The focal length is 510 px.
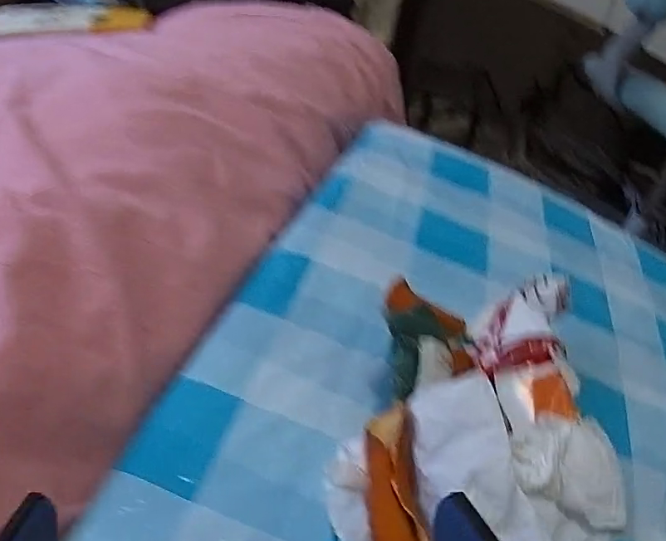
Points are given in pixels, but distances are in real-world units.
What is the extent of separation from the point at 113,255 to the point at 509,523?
21.1 cm

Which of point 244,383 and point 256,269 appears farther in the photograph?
point 256,269

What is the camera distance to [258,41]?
480mm

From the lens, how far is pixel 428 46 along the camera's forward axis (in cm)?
147.7

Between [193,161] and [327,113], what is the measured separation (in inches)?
7.18

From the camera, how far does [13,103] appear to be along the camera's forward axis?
11.89 inches

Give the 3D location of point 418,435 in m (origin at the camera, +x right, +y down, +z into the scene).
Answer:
(0.035, 0.063, 0.193)

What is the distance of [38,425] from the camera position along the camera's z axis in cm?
16.6

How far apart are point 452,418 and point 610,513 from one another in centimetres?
8.8

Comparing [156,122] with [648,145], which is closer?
[156,122]

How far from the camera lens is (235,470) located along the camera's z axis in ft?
0.635

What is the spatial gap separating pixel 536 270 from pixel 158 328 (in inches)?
10.88

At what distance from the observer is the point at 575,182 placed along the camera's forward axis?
4.274 feet

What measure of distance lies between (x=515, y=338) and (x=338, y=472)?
0.103 m

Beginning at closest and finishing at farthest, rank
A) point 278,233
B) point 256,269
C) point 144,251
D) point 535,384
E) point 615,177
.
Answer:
point 535,384 < point 144,251 < point 256,269 < point 278,233 < point 615,177

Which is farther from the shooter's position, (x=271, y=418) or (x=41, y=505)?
(x=271, y=418)

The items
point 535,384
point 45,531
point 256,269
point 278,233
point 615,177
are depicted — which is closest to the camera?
point 45,531

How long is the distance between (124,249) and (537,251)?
0.308 m

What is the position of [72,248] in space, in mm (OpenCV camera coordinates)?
(-121, -14, 219)

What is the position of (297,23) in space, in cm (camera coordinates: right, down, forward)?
(-2.9, -29.0, 54.9)

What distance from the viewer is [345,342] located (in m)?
0.264

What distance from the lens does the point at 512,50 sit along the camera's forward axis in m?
1.399

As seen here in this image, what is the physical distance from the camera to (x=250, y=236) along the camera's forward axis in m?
0.306
